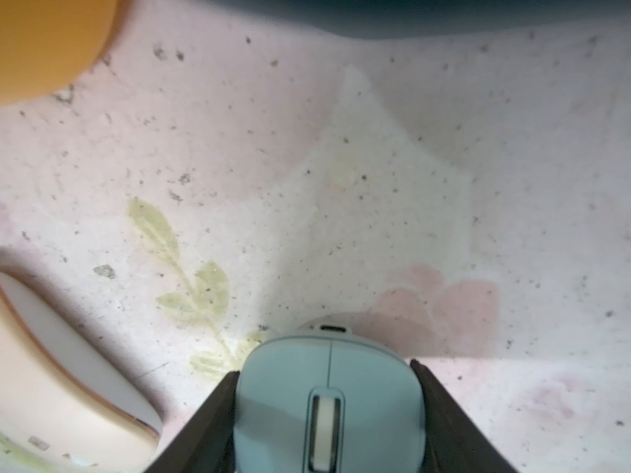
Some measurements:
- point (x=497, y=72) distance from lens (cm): 6.8
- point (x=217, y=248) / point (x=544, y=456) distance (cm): 16.4
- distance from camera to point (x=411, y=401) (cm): 7.7
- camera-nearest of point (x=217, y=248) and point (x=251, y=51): point (x=251, y=51)
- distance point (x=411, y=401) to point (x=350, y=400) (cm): 1.8
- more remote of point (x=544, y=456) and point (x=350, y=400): point (x=544, y=456)
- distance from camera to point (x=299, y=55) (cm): 7.3
